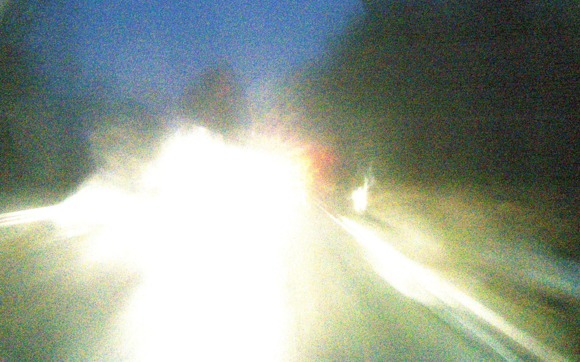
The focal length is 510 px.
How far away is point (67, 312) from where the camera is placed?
5.64 metres

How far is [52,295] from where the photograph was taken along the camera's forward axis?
642 cm

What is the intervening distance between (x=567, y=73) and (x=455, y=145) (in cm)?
788

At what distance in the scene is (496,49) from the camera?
1716cm

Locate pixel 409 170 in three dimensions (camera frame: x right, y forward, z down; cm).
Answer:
(717, 3067, -63)

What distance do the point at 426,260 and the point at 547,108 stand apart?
9665 millimetres

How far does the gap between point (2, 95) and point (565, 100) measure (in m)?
49.6

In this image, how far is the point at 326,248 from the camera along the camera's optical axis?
10.4 m

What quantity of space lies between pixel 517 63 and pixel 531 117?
1749 millimetres

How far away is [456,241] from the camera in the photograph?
11060 millimetres

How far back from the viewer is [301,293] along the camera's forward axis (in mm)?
6537

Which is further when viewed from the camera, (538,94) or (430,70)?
(430,70)

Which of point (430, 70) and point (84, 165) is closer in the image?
point (84, 165)

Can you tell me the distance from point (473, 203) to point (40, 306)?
567 inches

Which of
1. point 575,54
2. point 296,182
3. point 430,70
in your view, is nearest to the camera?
point 575,54

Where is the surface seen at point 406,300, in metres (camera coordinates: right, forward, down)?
(1.41, 6.17, 1.38)

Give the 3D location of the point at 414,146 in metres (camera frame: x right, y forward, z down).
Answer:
(6.53, 26.83, -1.75)

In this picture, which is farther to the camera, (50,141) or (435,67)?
(50,141)

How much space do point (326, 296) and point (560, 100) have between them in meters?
11.3

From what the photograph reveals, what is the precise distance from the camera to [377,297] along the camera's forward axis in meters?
6.35

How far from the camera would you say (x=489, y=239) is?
36.6 ft

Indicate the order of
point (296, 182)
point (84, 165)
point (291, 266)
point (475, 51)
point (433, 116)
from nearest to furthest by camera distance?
1. point (291, 266)
2. point (84, 165)
3. point (475, 51)
4. point (433, 116)
5. point (296, 182)

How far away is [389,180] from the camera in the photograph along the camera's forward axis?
3427 centimetres
